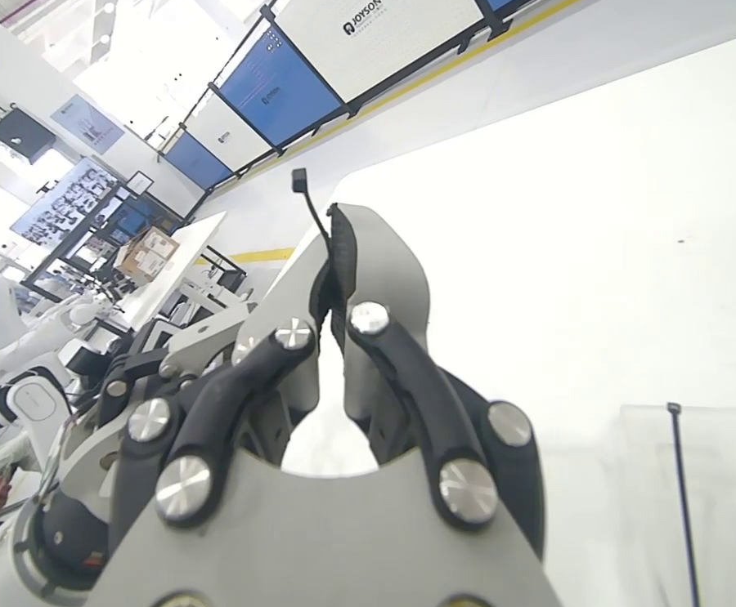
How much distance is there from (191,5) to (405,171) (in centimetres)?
644.6

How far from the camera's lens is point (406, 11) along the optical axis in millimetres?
2014

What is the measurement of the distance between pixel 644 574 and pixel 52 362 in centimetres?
190.3

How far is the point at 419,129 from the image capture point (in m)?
1.91

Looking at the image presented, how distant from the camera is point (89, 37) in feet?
15.47

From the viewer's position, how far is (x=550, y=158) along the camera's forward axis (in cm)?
38.1

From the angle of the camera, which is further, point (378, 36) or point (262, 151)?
point (262, 151)

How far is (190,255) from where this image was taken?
4.687 feet

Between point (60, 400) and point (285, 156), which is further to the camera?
point (285, 156)

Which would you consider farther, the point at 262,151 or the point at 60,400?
the point at 262,151

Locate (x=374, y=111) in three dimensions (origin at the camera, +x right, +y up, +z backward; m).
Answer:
(0.068, 1.383, -2.446)

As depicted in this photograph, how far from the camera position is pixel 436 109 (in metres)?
1.90

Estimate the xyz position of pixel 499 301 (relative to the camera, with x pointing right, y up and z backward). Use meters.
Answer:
(0.116, 0.006, -0.340)

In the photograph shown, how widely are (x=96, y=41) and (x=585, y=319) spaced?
7520 millimetres

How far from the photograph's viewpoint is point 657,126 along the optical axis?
0.32 metres

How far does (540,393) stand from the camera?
0.930ft

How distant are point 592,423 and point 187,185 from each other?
5175 mm

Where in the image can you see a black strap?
[318,222]
